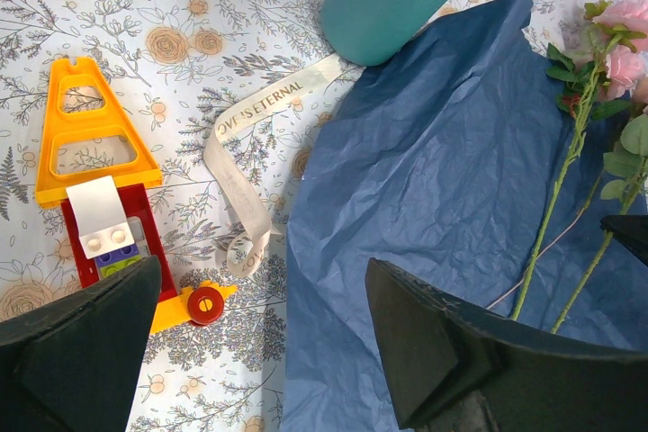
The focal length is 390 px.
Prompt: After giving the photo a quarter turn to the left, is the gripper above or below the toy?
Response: Above

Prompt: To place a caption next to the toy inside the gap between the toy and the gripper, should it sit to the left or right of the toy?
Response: Right

